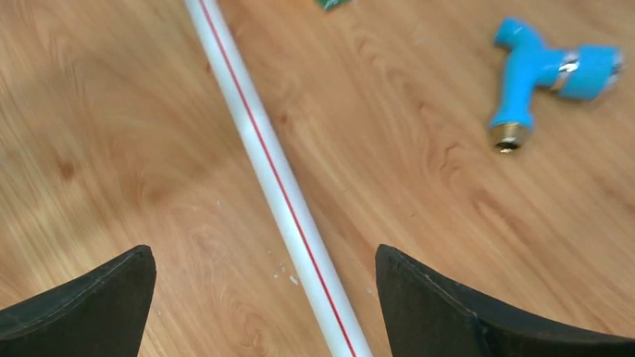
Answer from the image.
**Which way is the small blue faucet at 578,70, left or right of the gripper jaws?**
I'd say right.

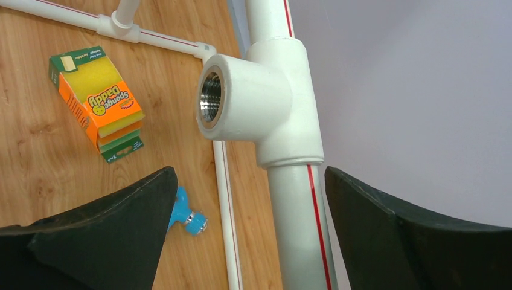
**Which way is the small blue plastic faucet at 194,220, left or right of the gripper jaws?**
I'd say left.

